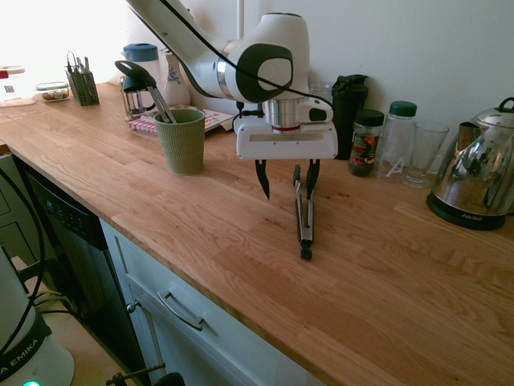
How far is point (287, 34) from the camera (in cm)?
49.4
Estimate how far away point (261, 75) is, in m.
0.466
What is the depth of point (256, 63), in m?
0.454
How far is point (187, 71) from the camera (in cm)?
54.1
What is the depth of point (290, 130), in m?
0.584
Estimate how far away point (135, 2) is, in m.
0.392
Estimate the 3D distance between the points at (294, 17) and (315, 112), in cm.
15.5
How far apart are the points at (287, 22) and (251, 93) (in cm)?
12.9
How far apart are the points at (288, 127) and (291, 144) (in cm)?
3.9
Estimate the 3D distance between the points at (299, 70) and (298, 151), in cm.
15.2
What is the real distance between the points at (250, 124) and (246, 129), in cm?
1.3
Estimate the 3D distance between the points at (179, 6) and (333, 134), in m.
0.329
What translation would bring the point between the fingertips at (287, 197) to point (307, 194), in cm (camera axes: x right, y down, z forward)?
4.0, -0.7, -2.3
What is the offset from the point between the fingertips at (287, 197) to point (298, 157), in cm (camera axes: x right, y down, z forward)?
1.4, -8.0, -6.7
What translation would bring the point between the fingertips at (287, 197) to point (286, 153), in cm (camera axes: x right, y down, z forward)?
-1.0, -8.6, -6.8
